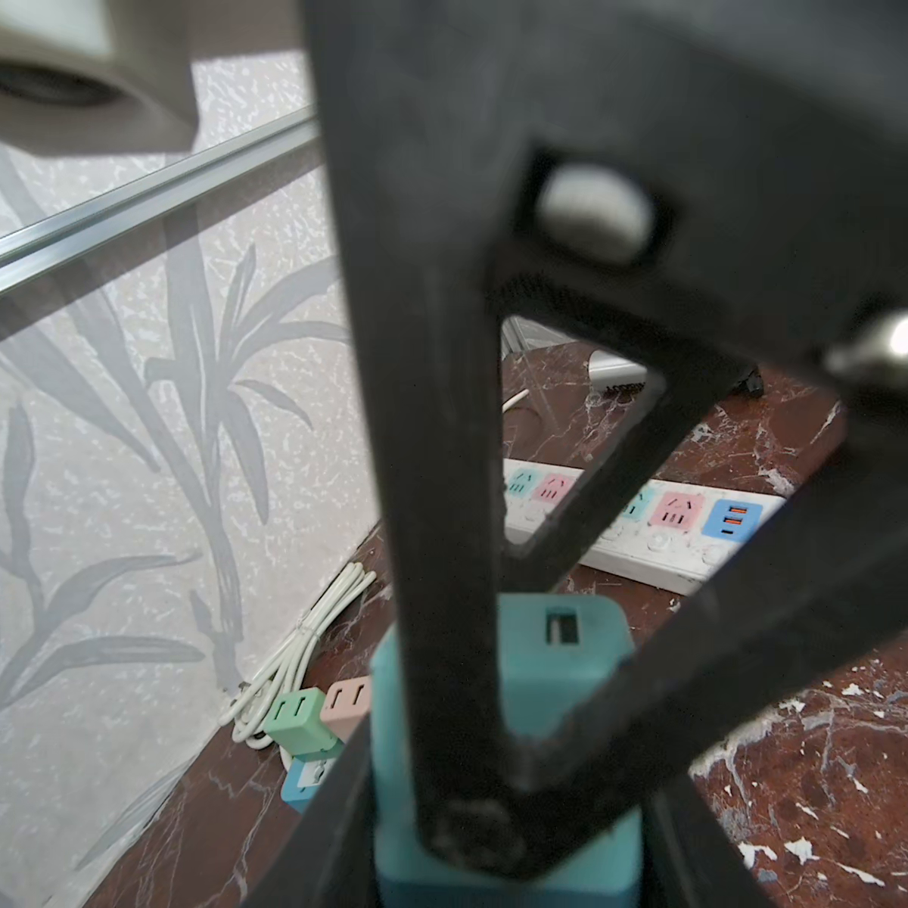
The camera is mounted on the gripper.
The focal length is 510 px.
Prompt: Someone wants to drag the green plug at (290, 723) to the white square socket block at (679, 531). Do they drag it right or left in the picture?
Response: Right

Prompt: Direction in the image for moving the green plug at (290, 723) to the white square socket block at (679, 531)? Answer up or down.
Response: Up

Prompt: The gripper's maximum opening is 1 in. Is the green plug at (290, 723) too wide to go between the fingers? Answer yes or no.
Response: Yes

